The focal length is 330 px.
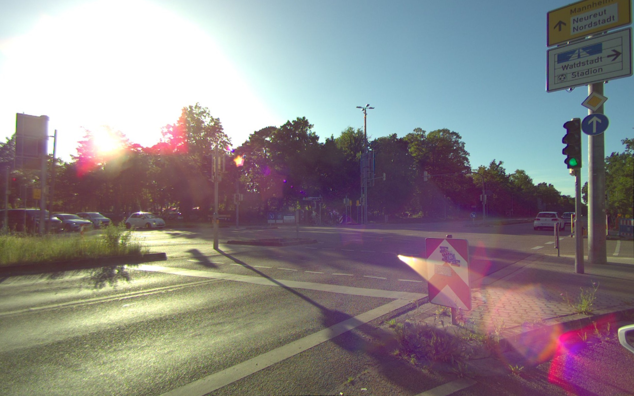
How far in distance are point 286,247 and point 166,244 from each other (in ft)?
14.3

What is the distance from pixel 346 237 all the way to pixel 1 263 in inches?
460

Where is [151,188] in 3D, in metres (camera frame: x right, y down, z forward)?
(-34.65, -2.29, 66.96)

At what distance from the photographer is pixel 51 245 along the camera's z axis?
7833 millimetres

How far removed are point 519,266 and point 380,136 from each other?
211 feet

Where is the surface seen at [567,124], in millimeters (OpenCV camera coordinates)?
(5743, -1678, 7522)

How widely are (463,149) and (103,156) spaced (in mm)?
81810

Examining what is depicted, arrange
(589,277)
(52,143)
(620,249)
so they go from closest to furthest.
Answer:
(589,277) → (52,143) → (620,249)

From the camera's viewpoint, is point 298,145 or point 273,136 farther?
point 298,145

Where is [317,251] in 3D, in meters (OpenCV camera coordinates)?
(-0.06, 1.55, 10.17)

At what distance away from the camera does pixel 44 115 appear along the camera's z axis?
69.1 feet

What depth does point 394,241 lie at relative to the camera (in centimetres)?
1352

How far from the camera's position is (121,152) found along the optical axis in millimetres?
69001

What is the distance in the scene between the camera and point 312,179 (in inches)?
2442

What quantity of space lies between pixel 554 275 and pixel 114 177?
79782 mm

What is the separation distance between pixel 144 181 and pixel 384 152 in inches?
1996

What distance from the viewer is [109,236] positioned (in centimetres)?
837

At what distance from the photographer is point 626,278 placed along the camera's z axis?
6.65 m

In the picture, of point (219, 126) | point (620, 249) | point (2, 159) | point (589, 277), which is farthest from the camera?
point (2, 159)

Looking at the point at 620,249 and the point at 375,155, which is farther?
the point at 375,155

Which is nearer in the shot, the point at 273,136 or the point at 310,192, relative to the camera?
the point at 310,192

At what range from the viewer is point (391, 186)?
6562cm

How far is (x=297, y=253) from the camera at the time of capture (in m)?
9.72
